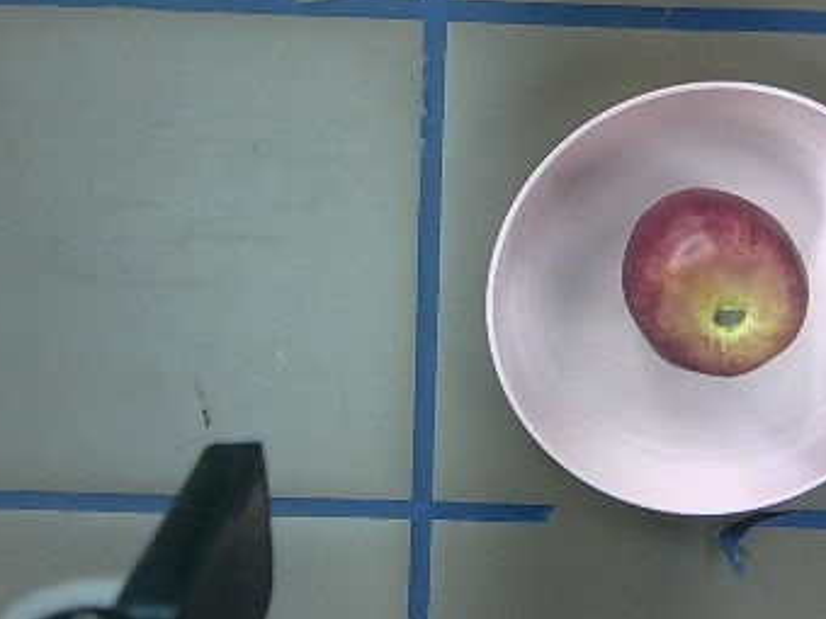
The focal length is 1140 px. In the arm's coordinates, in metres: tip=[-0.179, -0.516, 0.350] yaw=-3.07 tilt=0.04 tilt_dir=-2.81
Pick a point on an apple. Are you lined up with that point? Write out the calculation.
Apple: pixel (715, 285)
Spot straight below the gripper: (538, 127)
Offset right in the image ≈ 0.064 m
Offset up in the image ≈ -0.052 m
Image right, in the arm's axes = (cos(yaw), sin(yaw)) = (cos(-3.07), sin(-3.07)) = (-0.997, -0.072)
Image up, in the arm's axes = (-sin(yaw), cos(yaw)) = (0.072, -0.997)
Move = offset right × image right + offset up × image up = 0.064 × (-0.997, -0.072) + (-0.052) × (0.072, -0.997) = (-0.068, 0.047) m
Target = tip + move = (-0.179, -0.516) + (-0.068, 0.047) = (-0.247, -0.469) m
Length of the move = √((-0.068)² + 0.047²) = 0.083 m
Lined up (within 0.02 m)? 0.083 ≥ 0.02, so no
